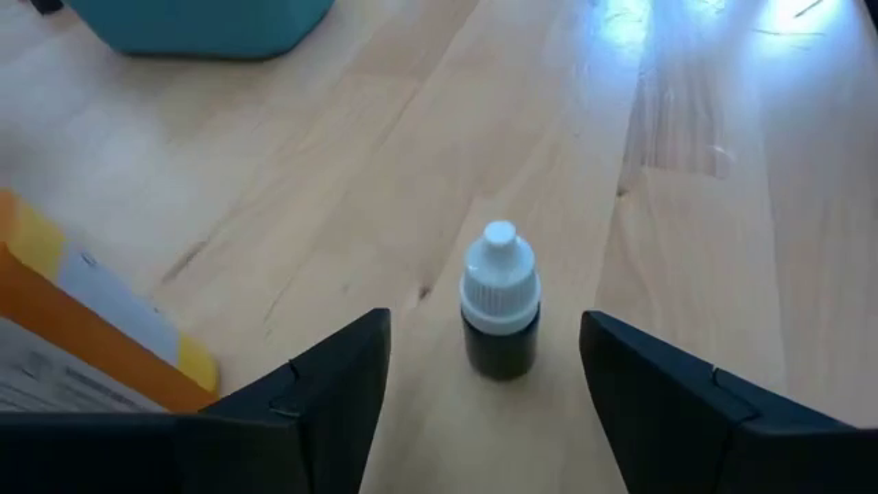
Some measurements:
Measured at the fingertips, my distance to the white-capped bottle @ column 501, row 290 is 2 centimeters.
